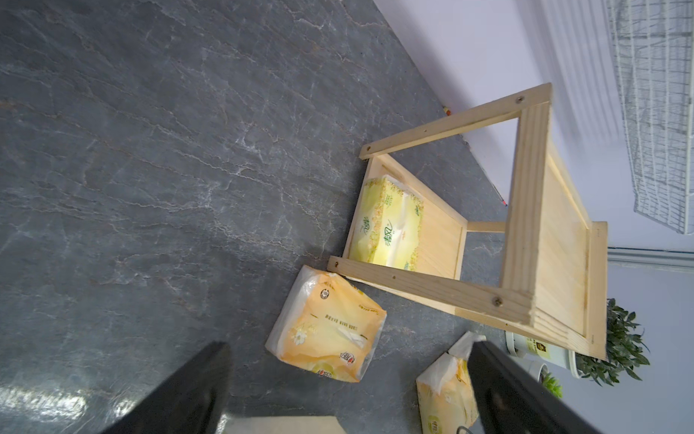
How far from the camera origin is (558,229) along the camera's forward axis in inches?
10.80

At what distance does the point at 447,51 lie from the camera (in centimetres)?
45.0

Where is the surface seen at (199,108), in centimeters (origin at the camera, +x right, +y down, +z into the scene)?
(-14.7, -10.1, 24.9)

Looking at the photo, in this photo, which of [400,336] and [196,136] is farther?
[400,336]

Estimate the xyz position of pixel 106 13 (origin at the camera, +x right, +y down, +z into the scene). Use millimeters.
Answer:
(-202, -160, 208)

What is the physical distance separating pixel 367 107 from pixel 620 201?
67.5cm

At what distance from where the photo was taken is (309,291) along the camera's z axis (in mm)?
282

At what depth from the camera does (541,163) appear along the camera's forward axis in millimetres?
187

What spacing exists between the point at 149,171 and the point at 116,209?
39 millimetres

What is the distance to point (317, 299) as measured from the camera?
0.29m

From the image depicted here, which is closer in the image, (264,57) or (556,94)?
(264,57)

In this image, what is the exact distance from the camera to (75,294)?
0.20 metres

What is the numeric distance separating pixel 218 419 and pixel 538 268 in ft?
0.63

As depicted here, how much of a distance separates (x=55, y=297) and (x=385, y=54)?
478 millimetres

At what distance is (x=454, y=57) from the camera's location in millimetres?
456

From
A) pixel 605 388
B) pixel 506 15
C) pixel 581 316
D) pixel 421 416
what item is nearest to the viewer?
pixel 581 316

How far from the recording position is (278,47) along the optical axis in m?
0.30

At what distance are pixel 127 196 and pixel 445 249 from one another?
18.34 inches

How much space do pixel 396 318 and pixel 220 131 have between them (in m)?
0.36

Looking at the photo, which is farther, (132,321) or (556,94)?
(556,94)

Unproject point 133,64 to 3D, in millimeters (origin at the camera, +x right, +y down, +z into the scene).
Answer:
(-188, -126, 219)

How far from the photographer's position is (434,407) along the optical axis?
43.0cm

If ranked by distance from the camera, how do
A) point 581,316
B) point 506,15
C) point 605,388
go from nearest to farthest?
point 581,316 → point 506,15 → point 605,388
